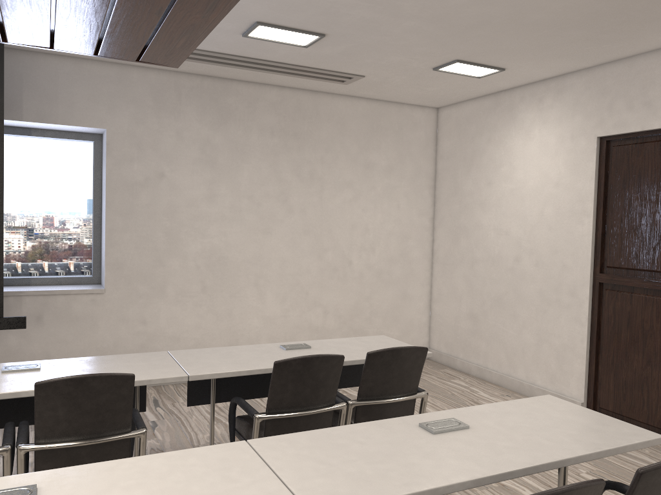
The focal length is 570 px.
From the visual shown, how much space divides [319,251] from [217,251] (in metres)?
1.09

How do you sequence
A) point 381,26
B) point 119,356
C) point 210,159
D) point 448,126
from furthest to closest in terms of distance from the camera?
point 448,126 → point 210,159 → point 381,26 → point 119,356

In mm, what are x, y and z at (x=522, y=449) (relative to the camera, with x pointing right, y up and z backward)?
(688, -724, -2051)

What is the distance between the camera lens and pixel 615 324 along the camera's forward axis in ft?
15.1

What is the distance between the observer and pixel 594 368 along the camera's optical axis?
4.77 metres

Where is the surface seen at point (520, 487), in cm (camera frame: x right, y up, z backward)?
(115, -146, -347)

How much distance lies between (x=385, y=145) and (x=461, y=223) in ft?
3.92

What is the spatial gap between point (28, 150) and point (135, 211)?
3.61ft

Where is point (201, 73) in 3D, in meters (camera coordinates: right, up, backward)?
(-1.21, 1.63, -5.33)

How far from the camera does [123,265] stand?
204 inches

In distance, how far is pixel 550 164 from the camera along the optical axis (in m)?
5.15

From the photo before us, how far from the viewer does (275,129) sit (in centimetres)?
576

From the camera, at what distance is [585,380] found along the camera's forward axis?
4.82 meters

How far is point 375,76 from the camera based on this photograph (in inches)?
207

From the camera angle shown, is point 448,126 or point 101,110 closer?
point 101,110

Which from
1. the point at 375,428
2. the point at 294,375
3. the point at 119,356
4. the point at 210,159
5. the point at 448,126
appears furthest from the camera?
the point at 448,126

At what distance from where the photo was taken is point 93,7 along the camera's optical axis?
96.0 inches

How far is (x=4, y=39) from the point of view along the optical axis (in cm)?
297

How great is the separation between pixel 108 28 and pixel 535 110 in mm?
3939

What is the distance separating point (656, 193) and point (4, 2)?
4.31 metres

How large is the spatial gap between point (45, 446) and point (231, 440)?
3.32 feet

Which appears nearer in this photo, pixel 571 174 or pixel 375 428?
pixel 375 428

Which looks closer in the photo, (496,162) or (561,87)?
(561,87)
